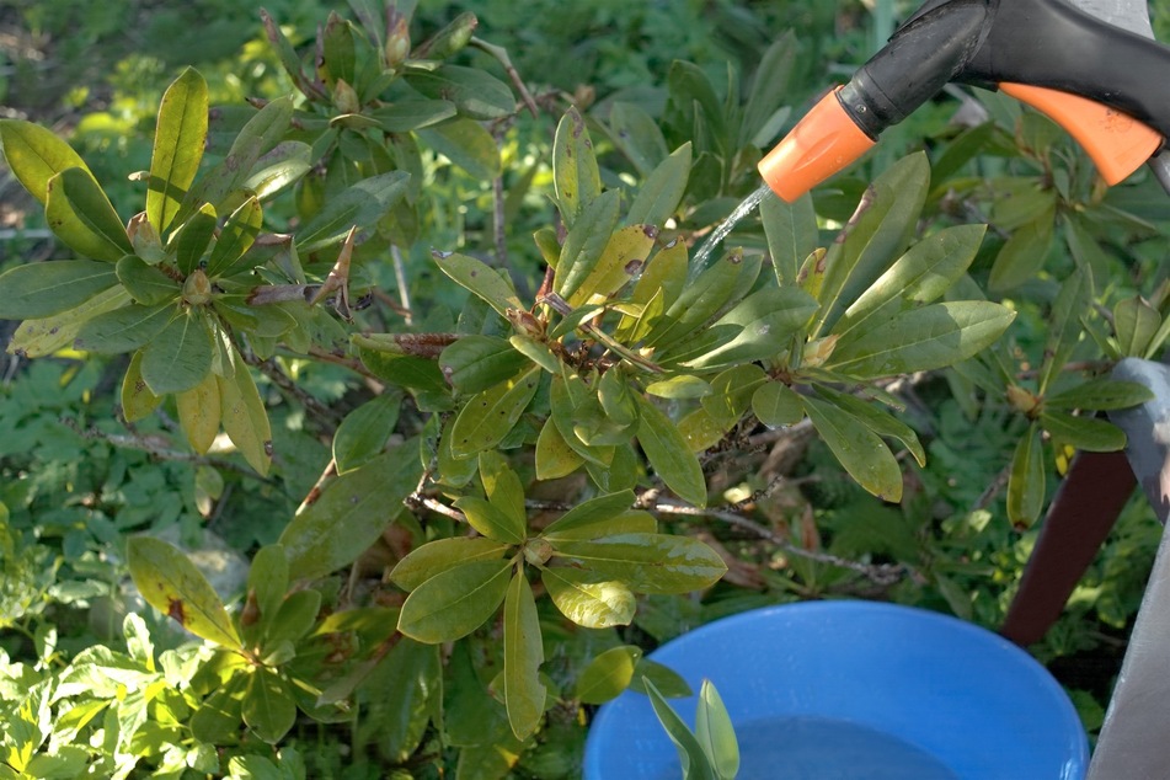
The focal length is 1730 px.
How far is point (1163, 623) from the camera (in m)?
0.925
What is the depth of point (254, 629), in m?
1.067
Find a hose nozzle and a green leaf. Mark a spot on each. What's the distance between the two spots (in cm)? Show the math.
Hose nozzle: pixel (815, 149), depth ≈ 94.2 cm
Green leaf: pixel (922, 338), depth ≈ 93.5 cm
Difference across the image ≈ 11.8 cm
Depth difference = 94.2 − 93.5 = 0.7 cm
Straight-line distance = √(difference across the image² + depth difference²) = √(11.8² + 0.7²) = 11.8 cm
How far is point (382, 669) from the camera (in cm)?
109.9
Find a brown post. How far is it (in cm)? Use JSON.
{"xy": [1069, 541], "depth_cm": 114.0}
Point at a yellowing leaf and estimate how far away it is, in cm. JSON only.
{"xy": [176, 147], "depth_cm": 91.1}
